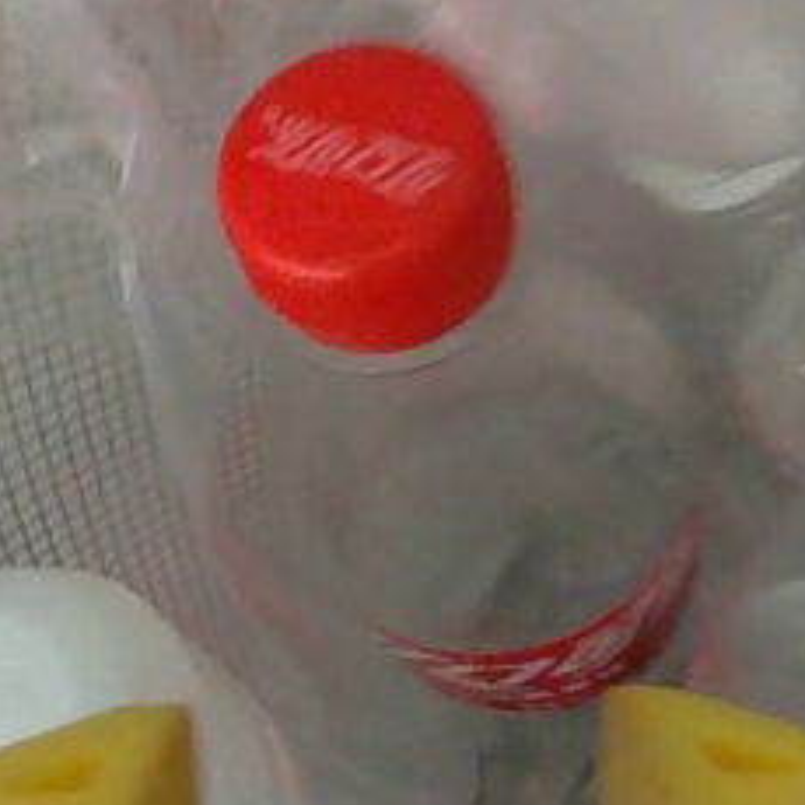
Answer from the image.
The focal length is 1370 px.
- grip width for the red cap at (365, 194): 2.9 cm.
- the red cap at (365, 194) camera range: 13.5 cm.
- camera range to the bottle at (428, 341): 14.2 cm.
